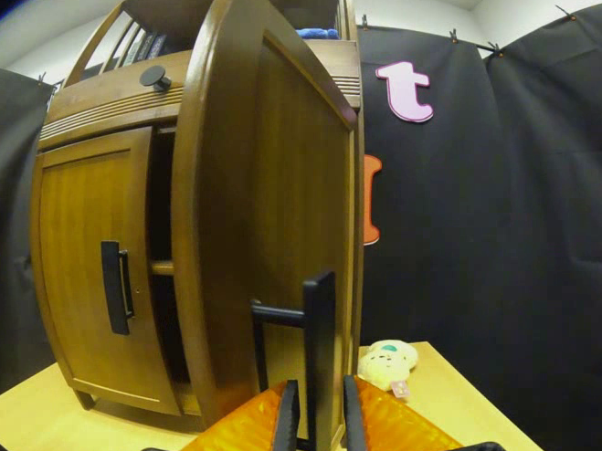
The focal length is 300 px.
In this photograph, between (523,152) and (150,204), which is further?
(523,152)

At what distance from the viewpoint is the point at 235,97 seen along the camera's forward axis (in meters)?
0.139

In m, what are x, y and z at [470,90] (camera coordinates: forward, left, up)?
(0.892, -0.643, 0.621)

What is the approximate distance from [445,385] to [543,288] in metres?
0.504

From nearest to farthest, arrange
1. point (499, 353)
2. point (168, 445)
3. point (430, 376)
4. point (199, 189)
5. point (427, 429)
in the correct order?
1. point (427, 429)
2. point (199, 189)
3. point (168, 445)
4. point (430, 376)
5. point (499, 353)

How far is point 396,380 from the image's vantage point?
57.4cm

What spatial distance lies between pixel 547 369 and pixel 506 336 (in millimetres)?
226

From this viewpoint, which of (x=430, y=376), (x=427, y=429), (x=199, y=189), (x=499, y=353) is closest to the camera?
(x=427, y=429)

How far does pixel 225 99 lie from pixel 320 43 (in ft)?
1.165

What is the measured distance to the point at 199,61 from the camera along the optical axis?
0.118 meters

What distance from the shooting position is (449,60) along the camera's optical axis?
0.907 m

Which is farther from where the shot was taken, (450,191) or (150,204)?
(450,191)

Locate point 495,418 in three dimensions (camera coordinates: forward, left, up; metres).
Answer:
(0.377, -0.405, -0.442)

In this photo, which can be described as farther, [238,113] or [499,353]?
[499,353]

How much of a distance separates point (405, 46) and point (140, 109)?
1060 mm

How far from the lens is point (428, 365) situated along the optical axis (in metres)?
0.706

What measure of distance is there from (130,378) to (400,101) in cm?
115.9

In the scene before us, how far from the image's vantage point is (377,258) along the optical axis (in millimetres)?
933

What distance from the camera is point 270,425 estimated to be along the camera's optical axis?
8.6 centimetres

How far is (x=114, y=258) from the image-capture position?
1.084 ft

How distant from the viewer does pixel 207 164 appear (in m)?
0.125

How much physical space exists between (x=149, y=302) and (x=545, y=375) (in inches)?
44.45

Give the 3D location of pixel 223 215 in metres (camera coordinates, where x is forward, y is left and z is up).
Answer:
(0.136, 0.037, 0.006)
